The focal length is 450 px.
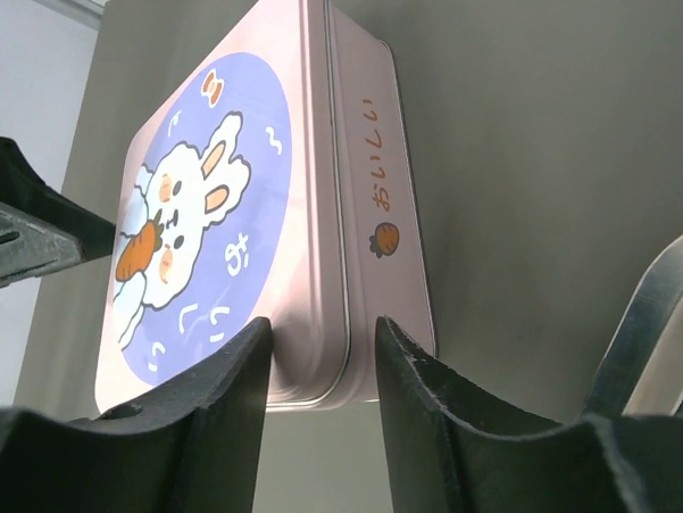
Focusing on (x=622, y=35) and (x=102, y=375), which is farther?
(x=102, y=375)

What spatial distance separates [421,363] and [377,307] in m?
0.051

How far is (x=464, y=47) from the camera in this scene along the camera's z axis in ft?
0.646

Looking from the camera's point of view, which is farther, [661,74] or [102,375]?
[102,375]

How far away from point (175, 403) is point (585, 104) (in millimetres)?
162

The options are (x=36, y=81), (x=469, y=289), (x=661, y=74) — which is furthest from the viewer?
(x=36, y=81)

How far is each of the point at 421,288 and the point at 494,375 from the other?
0.044m

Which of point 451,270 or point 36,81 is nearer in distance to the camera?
point 451,270

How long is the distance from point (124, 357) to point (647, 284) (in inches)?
9.04

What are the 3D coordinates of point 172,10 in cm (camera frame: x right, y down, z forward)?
(-16.9, -24.4, 44.1)

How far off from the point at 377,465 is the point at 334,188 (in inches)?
4.94

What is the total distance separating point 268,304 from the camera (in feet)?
0.493

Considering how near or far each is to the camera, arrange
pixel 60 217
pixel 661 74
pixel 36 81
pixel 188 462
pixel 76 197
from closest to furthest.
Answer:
pixel 188 462, pixel 661 74, pixel 60 217, pixel 76 197, pixel 36 81

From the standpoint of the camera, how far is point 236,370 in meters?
0.097

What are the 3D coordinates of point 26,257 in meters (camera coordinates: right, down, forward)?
(-0.179, 0.001, 0.247)

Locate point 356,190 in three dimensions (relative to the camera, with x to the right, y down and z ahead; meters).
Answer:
(0.005, -0.024, 0.163)

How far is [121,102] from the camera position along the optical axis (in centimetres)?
51.3

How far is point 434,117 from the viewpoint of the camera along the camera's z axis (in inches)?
7.98

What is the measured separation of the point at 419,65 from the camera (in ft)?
0.698

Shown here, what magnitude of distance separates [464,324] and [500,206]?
0.159ft

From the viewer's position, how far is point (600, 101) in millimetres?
154

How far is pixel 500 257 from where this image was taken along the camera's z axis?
17.1 centimetres

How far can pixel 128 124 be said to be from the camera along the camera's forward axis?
0.484m
